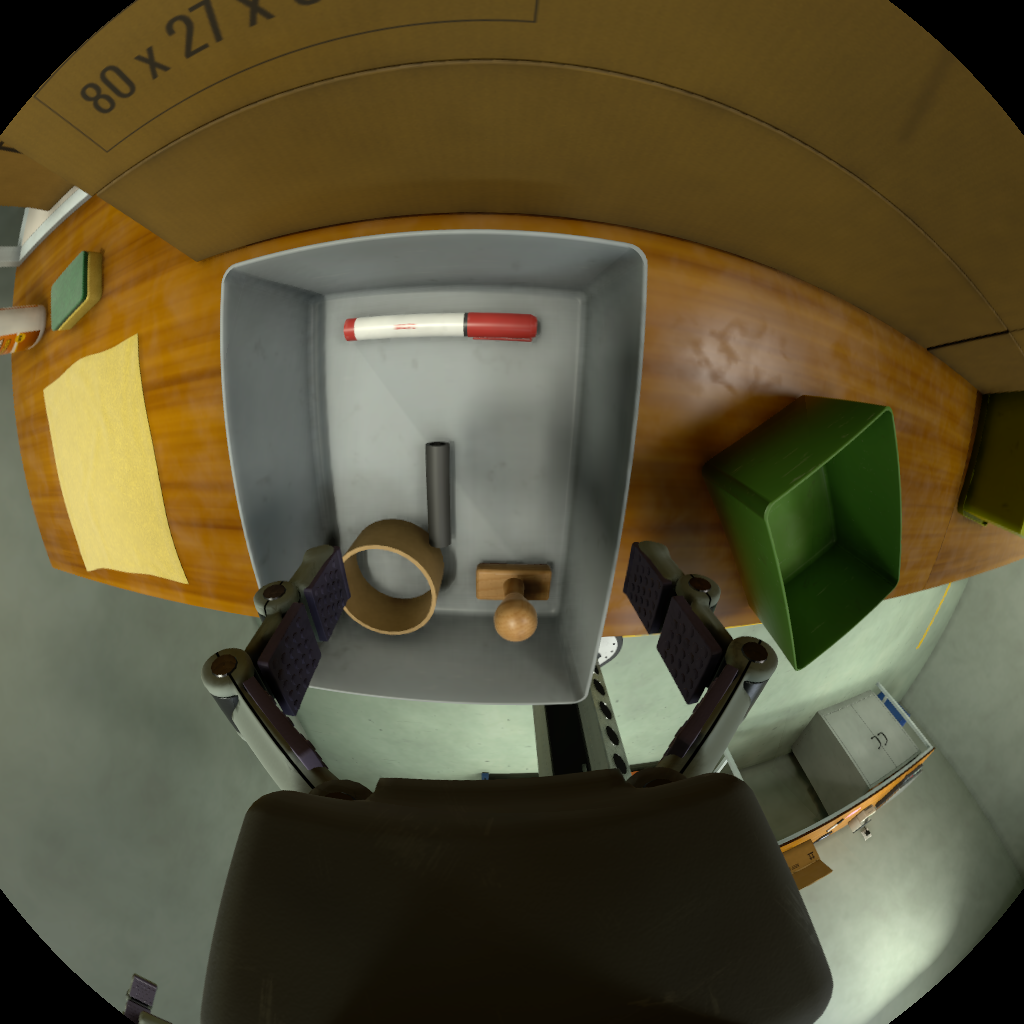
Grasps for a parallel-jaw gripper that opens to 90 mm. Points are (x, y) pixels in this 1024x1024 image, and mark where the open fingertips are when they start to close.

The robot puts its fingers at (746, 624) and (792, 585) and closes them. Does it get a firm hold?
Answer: Yes

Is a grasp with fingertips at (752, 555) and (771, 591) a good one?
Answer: No

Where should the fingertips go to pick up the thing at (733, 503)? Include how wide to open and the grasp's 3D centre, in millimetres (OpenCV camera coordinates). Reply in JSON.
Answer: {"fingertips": [[737, 589], [786, 559]], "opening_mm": 51, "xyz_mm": [197, 49, 254]}

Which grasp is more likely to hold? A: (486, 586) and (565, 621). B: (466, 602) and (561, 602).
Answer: B

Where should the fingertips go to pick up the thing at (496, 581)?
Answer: [[484, 609], [544, 603]]

